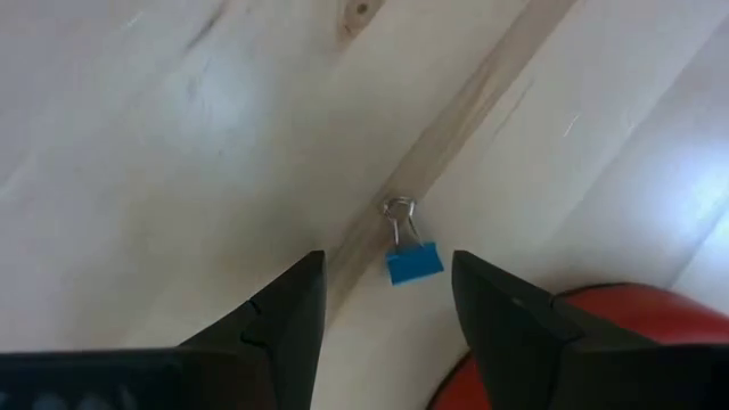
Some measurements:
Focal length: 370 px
please estimate depth for the tiny blue metal binder clip near [412, 261]
A) 4 in B) 10 in C) 3 in D) 7 in
-> A
